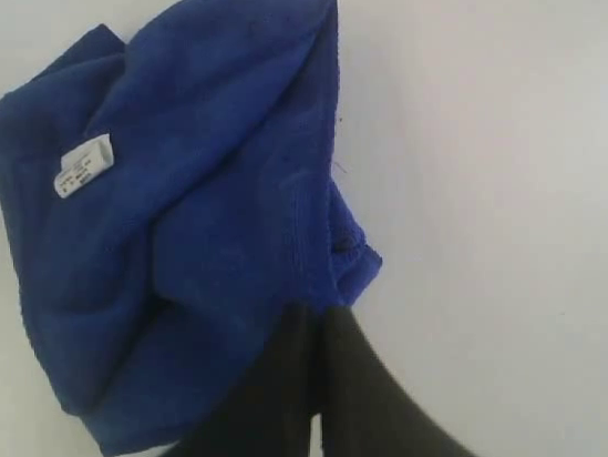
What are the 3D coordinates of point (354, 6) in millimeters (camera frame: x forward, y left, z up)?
(286, -27, 118)

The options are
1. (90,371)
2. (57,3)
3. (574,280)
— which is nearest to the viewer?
(90,371)

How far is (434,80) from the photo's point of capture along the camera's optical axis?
10.71 inches

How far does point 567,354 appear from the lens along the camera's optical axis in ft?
0.77

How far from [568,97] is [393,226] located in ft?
0.36

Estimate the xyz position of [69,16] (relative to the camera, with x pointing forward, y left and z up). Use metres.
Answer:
(0.297, 0.128, 0.116)

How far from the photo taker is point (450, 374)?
236 millimetres

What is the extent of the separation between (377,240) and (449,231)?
0.03 metres

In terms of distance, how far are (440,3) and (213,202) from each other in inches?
6.79

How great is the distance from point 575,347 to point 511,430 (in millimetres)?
45

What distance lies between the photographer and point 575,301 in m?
0.24

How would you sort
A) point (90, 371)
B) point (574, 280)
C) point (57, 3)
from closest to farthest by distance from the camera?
point (90, 371) → point (574, 280) → point (57, 3)

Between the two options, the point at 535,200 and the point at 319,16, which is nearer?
the point at 319,16

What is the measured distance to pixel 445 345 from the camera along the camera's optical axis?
0.786 ft

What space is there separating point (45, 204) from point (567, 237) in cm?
22.5

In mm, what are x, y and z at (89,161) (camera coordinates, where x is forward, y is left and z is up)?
(214, 83, 26)

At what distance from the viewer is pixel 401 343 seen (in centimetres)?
24.1

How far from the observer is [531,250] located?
0.811 ft

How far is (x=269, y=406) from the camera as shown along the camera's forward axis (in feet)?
0.26

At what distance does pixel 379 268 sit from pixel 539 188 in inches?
3.41

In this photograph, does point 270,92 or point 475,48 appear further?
point 475,48

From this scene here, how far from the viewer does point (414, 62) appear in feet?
0.90

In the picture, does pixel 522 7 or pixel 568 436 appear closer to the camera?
pixel 568 436
